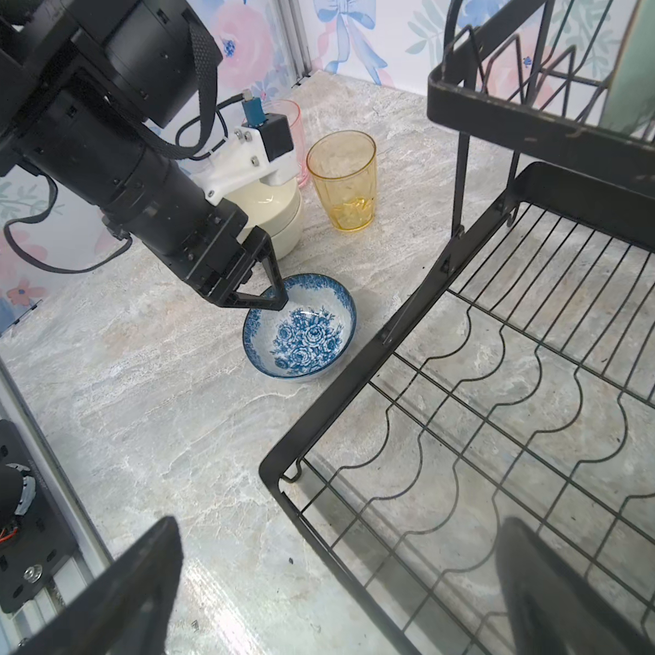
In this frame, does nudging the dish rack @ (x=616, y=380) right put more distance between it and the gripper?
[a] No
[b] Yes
b
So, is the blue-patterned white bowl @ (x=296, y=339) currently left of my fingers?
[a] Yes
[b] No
a
